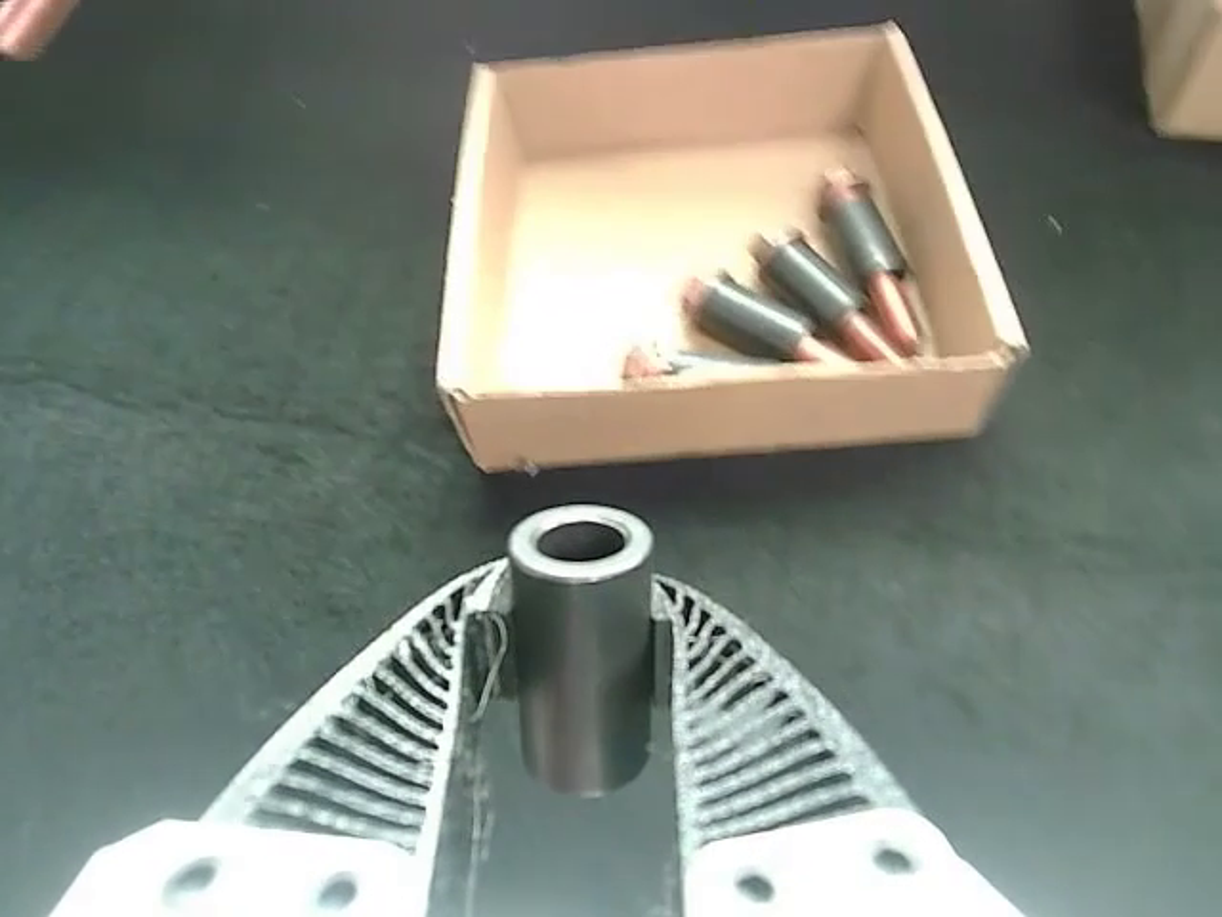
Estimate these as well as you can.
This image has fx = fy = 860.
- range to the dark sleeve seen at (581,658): 115 millimeters
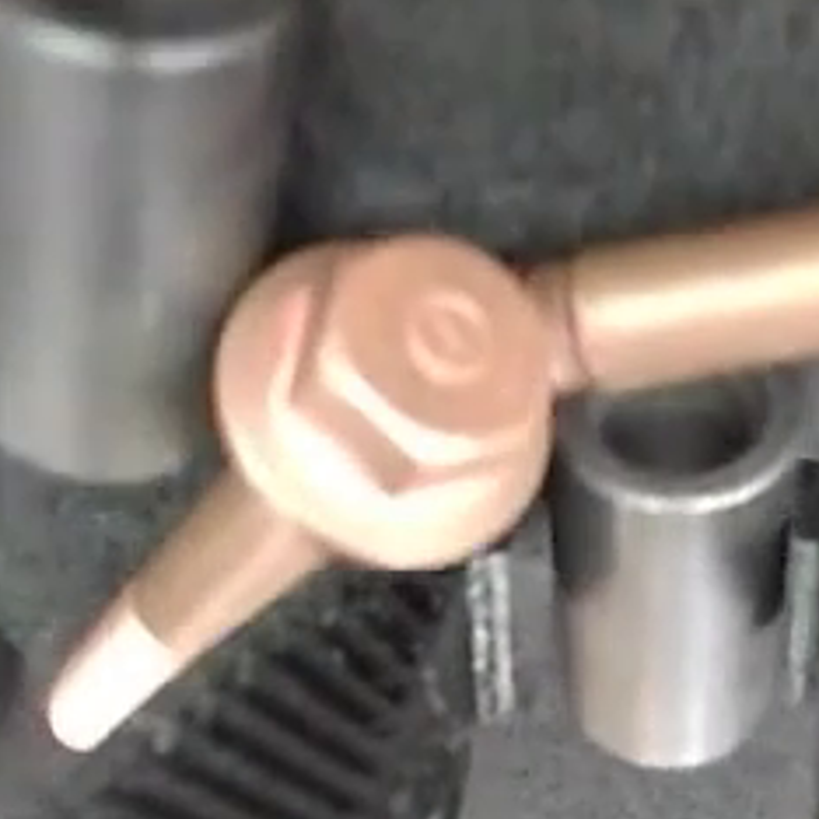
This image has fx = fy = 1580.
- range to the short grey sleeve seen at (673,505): 112 millimeters
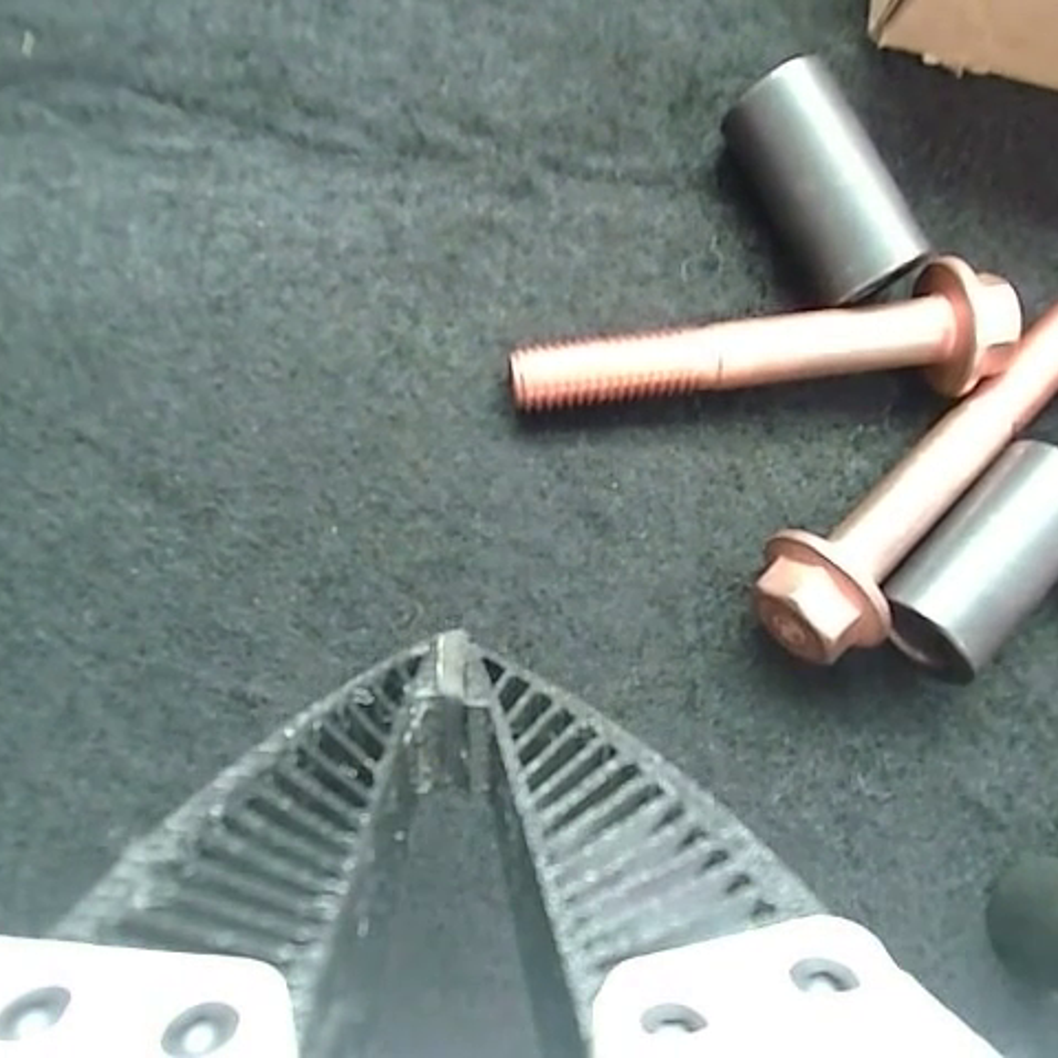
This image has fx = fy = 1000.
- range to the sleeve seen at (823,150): 148 millimeters
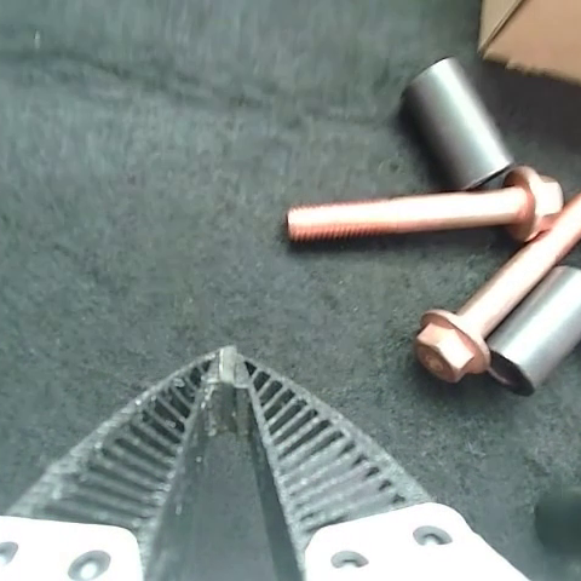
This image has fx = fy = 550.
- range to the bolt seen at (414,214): 151 millimeters
